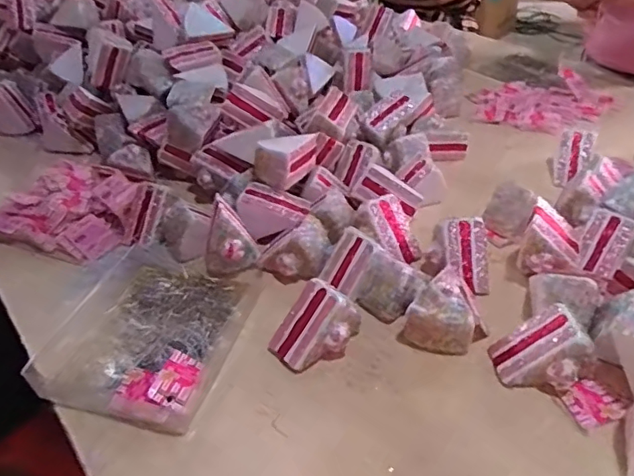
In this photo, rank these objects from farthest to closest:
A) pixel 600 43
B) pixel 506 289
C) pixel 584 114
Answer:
pixel 600 43 > pixel 584 114 > pixel 506 289

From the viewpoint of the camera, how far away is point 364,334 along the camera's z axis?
582 mm

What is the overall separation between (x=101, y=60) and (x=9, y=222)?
329mm

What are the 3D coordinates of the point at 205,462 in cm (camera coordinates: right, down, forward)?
(-10.0, 20.1, 48.0)

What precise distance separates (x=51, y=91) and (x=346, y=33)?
0.580 meters

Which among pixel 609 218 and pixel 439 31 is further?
pixel 439 31

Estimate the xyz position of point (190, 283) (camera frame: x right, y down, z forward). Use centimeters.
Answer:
(-15.1, 5.5, 63.9)

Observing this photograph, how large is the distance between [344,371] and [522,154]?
0.599m

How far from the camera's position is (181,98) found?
2.746 feet

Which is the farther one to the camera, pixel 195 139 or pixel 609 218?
pixel 195 139

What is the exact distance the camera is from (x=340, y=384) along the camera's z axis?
53.5 cm

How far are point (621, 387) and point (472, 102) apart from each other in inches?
25.49

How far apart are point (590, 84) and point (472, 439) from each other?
2.836ft

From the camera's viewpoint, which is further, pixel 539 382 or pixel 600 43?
pixel 600 43

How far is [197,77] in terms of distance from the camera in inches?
34.44

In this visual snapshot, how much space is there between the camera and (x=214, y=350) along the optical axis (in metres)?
0.563

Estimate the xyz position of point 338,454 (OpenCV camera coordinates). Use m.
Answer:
(0.019, 0.194, 0.479)

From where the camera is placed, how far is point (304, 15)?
1.025 m

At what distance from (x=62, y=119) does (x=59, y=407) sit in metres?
0.577

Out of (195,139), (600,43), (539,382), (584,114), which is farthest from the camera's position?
(600,43)

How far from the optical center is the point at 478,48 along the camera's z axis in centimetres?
119.4

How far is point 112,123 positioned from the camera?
2.932 feet

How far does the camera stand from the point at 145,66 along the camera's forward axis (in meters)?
0.911
